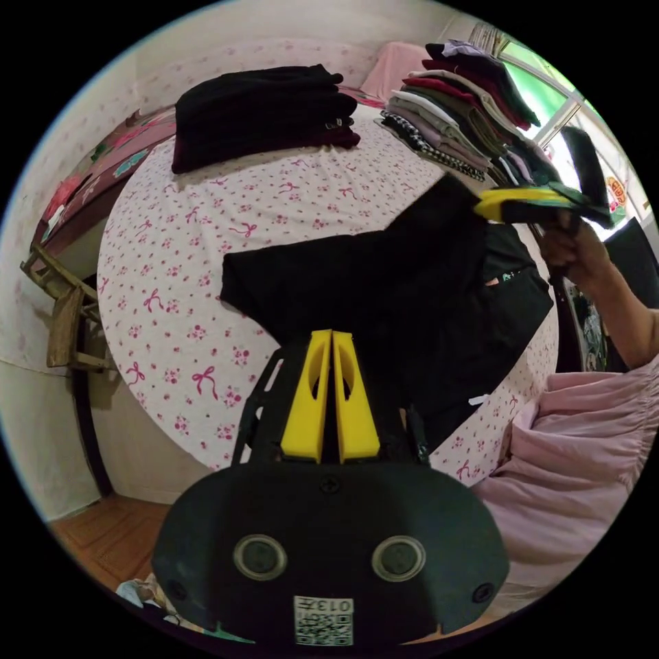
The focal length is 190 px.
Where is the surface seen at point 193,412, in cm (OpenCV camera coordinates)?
(-14.4, 8.1, 16.2)

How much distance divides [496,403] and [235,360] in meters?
0.39

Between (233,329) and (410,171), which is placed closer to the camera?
(233,329)

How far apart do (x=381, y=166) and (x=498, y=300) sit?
377 mm

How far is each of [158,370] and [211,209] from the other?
23.4 centimetres

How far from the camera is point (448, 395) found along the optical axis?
21.4 cm

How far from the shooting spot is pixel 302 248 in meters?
0.22

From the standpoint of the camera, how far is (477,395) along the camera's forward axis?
0.22m

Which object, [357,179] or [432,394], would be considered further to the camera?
[357,179]

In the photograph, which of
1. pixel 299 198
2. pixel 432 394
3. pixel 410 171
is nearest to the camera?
pixel 432 394

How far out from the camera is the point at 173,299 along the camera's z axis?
0.18 meters

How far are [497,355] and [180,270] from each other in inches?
18.76

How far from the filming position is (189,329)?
0.18m

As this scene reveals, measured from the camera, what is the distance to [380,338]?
21.6 cm

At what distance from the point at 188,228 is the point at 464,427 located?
1.587 feet

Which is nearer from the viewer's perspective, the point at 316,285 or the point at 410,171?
the point at 316,285

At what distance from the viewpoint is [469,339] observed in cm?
23.7

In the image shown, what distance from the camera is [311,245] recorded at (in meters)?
0.22

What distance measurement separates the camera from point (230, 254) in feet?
0.65

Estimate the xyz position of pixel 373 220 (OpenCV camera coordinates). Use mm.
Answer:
(66, -180, 268)

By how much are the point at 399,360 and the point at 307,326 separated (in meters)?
0.11

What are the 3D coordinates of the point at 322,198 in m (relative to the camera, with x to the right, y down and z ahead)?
(-0.013, -0.215, 0.262)

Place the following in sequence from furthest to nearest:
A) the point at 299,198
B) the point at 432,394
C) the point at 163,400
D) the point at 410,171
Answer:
1. the point at 410,171
2. the point at 299,198
3. the point at 432,394
4. the point at 163,400
